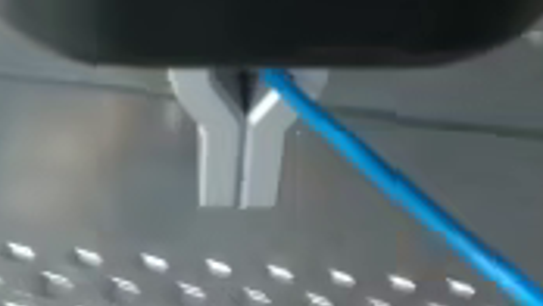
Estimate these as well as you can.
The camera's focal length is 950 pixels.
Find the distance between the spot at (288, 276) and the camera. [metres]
0.298

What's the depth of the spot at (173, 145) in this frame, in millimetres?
318

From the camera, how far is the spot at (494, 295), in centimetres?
31.5

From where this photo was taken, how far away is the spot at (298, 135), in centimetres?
33.5

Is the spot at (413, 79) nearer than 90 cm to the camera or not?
yes

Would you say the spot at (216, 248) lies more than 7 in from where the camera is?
yes

